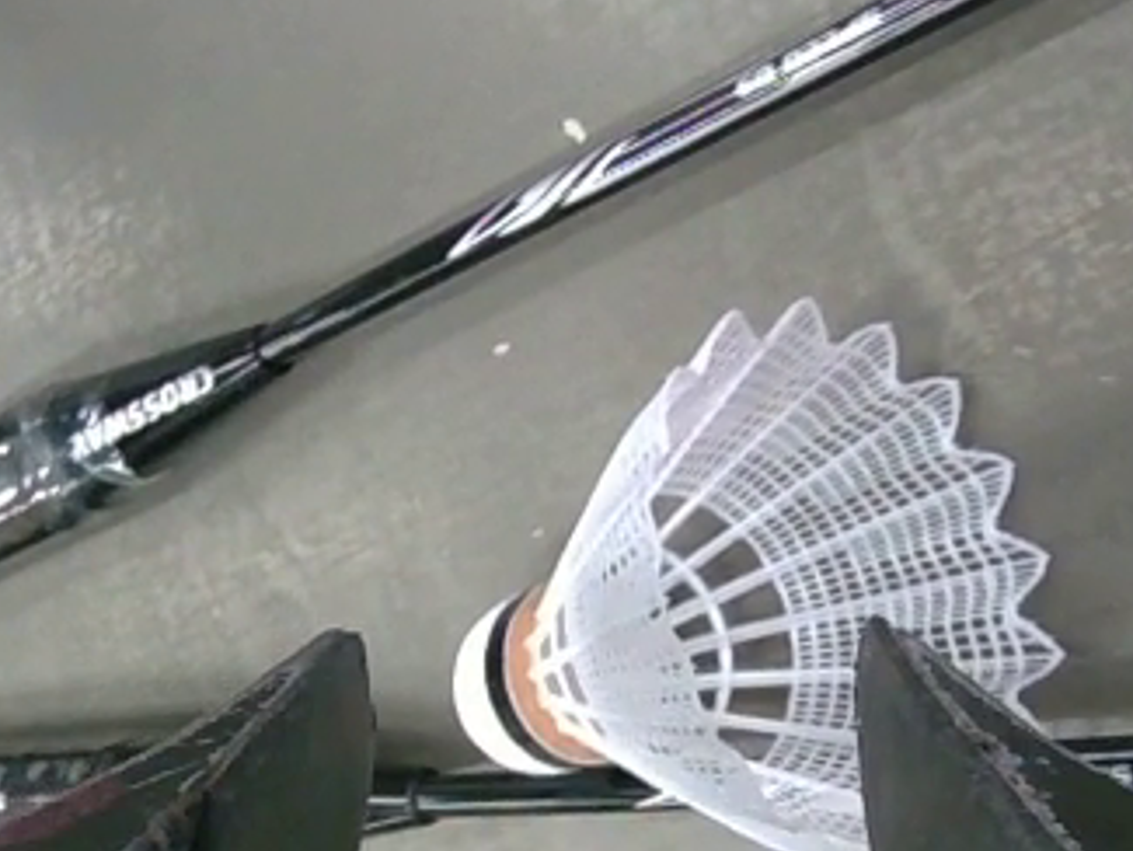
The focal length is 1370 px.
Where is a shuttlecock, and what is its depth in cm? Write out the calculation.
Position in the image: (793, 500)
Opposite edges: (652, 783), (957, 402)
Span in the image = √((957 − 652)² + (783 − 402)²) = 488 px
Physical span ≈ 6.1 cm
Distance = focal length × physical span ÷ span in the image = 1370 × 6.1 ÷ 488 = 17.1 cm
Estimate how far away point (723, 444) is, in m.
0.17
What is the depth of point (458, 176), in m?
0.20
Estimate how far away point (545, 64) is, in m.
0.19
